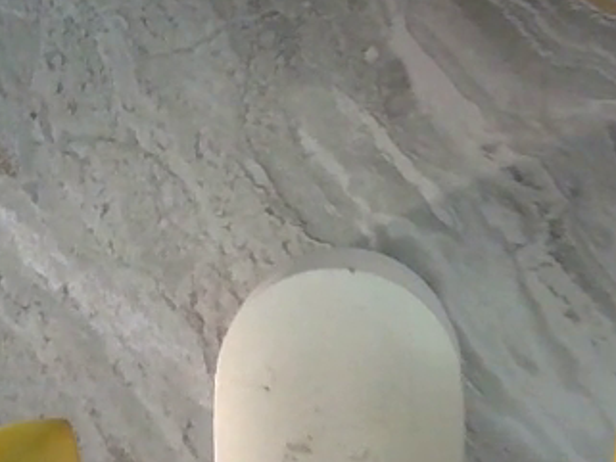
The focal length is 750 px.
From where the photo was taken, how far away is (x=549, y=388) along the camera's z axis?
0.141 metres

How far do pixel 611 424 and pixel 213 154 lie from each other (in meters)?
0.090

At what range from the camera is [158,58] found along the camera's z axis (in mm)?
140

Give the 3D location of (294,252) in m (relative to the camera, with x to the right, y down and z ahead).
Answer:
(-0.002, 0.004, 0.143)

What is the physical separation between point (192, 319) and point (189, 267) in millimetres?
10

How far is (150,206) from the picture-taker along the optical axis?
0.145 meters

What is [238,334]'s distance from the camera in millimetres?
121

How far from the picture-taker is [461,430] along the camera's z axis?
119 millimetres

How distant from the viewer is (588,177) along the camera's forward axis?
133mm

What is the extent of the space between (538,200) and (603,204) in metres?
0.012

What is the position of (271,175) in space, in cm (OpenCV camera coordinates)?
(-0.7, -1.1, 14.1)

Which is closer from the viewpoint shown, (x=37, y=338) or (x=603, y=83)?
(x=603, y=83)

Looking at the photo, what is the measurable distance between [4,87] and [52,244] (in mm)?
32

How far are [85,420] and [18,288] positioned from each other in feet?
0.097

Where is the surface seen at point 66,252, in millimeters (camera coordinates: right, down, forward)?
(-47, 4, 149)

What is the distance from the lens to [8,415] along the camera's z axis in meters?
0.157

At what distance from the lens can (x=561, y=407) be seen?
14.1cm

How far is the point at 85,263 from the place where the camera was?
0.488 ft

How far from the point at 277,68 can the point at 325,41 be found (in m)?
0.010
